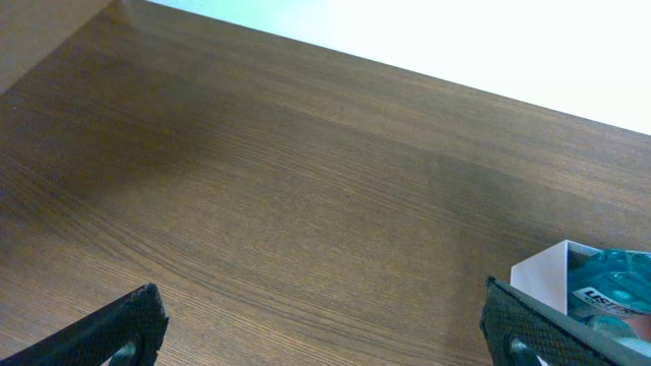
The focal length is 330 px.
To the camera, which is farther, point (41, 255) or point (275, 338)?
point (41, 255)

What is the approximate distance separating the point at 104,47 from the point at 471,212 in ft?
2.044

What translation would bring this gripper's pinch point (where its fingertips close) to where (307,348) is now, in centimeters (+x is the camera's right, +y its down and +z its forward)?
(-1.8, 13.2, 23.5)

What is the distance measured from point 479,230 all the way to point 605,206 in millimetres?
180

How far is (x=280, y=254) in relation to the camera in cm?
37.7

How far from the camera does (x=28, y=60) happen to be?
1.660ft

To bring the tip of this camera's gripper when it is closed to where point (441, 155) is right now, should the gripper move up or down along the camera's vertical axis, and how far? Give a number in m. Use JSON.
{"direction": "up", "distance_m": 0.073}

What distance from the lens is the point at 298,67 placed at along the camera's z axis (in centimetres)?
53.2

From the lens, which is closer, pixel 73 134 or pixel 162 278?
pixel 162 278

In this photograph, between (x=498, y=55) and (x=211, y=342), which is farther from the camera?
(x=498, y=55)

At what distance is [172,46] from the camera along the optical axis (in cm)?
54.7

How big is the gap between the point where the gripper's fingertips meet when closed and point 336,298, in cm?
27.6

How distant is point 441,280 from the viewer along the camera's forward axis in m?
0.369

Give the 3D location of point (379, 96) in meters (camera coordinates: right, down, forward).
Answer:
(0.082, -0.135, 0.508)

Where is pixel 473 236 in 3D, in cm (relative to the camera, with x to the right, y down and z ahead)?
(17.8, 6.4, 39.8)

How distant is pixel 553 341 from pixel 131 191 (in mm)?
450

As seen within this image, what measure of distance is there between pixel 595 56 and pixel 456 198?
259 mm

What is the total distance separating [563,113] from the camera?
50.4 centimetres

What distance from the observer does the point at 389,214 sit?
0.408m

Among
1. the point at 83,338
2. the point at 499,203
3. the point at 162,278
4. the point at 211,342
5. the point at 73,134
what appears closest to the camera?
the point at 83,338

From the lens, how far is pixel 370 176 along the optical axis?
0.435 m

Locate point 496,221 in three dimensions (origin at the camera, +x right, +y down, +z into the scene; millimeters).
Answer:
(212, 47, 409)

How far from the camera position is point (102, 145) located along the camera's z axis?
1.453ft

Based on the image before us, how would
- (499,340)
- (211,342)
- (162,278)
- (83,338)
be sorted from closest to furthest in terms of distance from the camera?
(83,338) → (499,340) → (211,342) → (162,278)

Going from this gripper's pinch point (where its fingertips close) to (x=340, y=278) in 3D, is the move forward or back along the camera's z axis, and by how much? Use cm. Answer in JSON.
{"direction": "forward", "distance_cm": 27.1}

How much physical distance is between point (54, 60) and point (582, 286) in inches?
29.59

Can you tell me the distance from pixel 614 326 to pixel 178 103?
563mm
